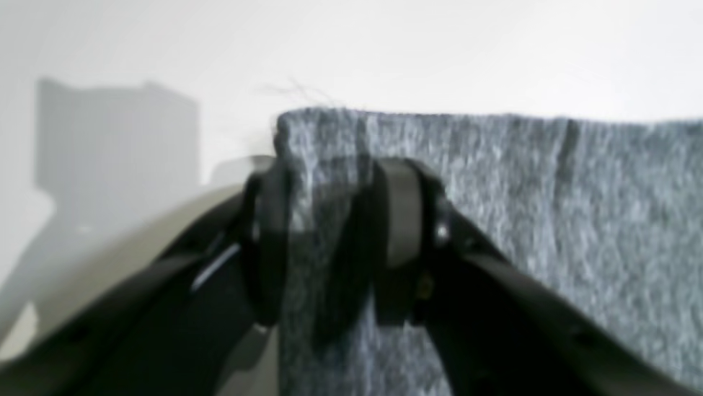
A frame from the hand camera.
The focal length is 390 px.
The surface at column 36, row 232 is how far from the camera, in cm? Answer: 9.3
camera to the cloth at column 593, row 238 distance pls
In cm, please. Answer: 11.8
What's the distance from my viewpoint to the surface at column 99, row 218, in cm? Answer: 9.6
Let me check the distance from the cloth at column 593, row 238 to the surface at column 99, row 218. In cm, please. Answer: 13.7
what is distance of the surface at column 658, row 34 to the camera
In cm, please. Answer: 13.7
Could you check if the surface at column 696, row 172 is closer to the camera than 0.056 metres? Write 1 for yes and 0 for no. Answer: 0
